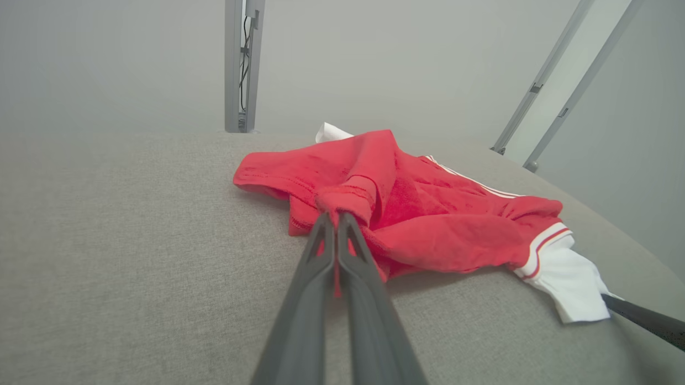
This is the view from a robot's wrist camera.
viewer distance to point x=326, y=97 = 71 centimeters
farther from lens, point x=247, y=101 or point x=96, y=48 = point x=247, y=101
point x=451, y=246 range from camera = 22 centimeters
point x=152, y=73 camera depth = 51 centimeters
distance from point x=152, y=73 to point x=198, y=104 = 10 centimeters
point x=275, y=21 camera depth = 56 centimeters
distance from camera to point x=198, y=104 = 58 centimeters
